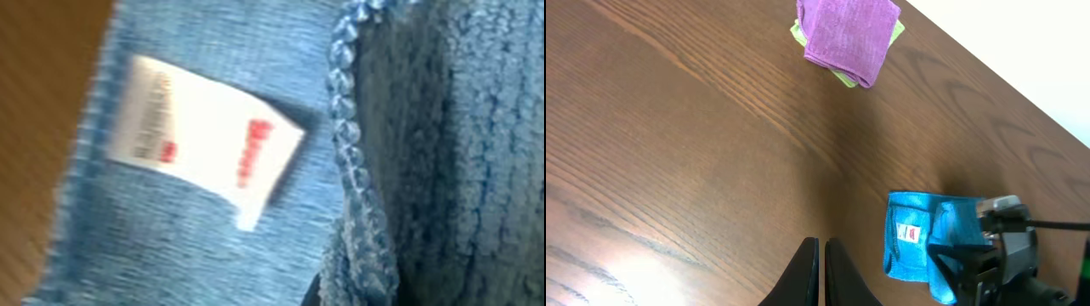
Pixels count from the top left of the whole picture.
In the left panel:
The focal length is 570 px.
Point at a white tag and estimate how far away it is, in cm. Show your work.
Location: (200, 137)
Edges: (175, 178), (226, 84)
Size in the image = sqrt((226 - 175)**2 + (178 - 84)**2) = 107 px
Physical size ~ 2.3 cm
Depth = focal length * physical size / size in the image = 570 * 2.3 / 107 = 12.3 cm
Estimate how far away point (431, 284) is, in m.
0.111
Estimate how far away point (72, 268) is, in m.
0.127
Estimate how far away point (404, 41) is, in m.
0.115
